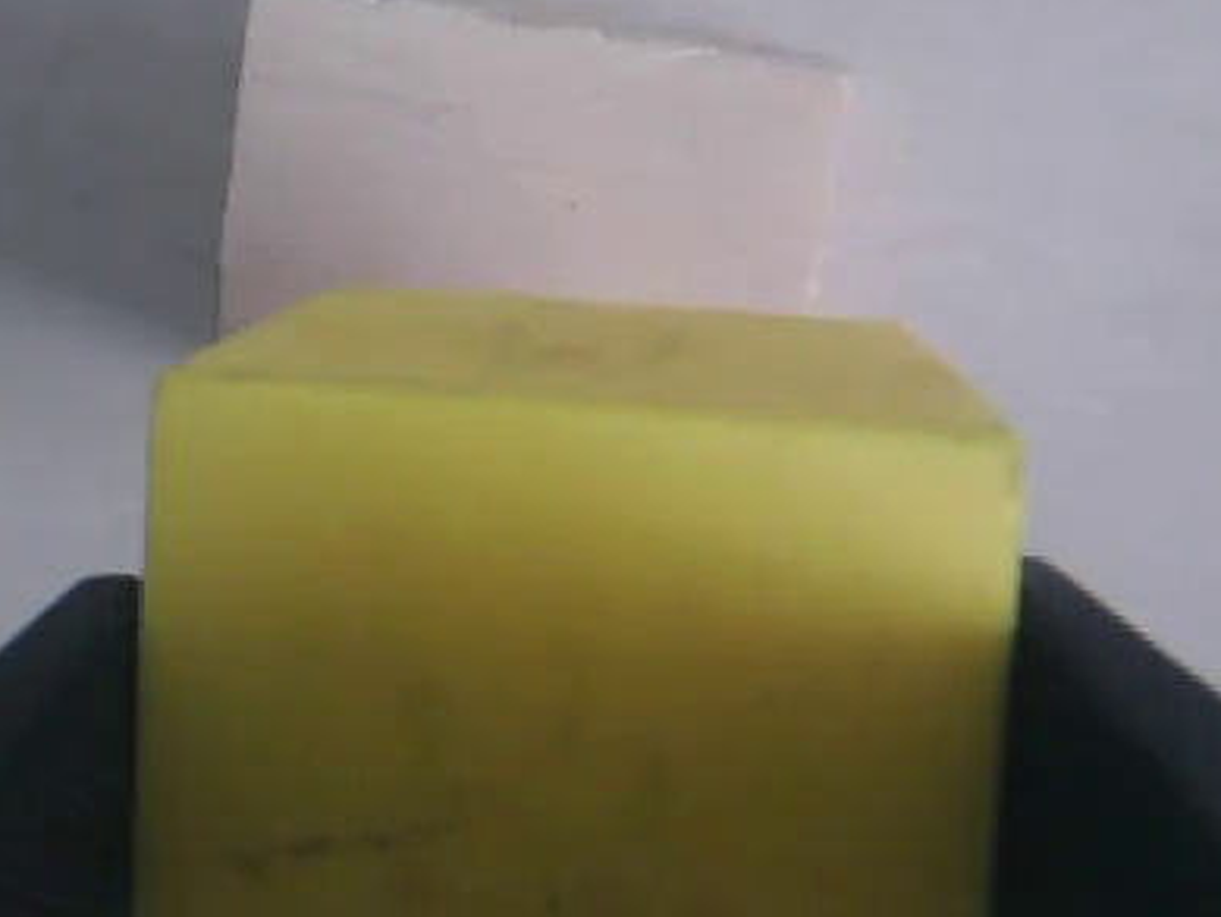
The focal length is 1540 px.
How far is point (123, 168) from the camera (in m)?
0.30
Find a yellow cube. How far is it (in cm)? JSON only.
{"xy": [579, 635], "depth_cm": 9.9}
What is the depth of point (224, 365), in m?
0.10
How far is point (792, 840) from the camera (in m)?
0.08
